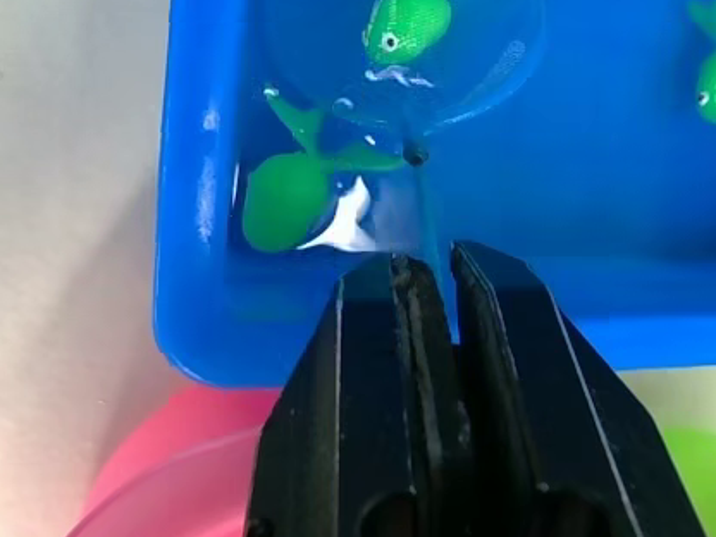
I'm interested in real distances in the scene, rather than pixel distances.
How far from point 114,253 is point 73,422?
4.1 centimetres

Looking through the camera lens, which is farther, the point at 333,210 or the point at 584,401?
the point at 333,210

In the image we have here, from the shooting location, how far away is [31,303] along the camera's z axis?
159 millimetres

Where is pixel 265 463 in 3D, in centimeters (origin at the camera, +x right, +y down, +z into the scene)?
(-0.8, 1.8, 6.3)

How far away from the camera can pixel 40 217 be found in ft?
0.51

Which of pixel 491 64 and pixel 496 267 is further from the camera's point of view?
pixel 491 64

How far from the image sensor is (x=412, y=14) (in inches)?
5.72

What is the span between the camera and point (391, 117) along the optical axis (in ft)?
0.51

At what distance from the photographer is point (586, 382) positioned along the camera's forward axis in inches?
2.56

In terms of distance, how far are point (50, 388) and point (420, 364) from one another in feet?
0.41

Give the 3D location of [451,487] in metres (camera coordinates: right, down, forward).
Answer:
(0.008, 0.019, 0.062)

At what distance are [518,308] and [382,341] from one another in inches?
0.61

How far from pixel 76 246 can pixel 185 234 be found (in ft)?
0.20

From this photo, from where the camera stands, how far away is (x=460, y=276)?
84 millimetres

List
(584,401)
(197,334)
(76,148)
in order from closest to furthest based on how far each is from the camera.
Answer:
1. (584,401)
2. (197,334)
3. (76,148)

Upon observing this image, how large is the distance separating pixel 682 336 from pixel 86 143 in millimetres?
135

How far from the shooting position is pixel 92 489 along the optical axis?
166 millimetres

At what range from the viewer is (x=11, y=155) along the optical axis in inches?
6.03

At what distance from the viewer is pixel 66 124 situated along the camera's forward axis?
0.505ft

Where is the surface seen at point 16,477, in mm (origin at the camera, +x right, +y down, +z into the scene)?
(-79, 48, 164)

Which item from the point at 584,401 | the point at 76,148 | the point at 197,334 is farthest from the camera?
the point at 76,148

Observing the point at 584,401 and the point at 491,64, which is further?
the point at 491,64
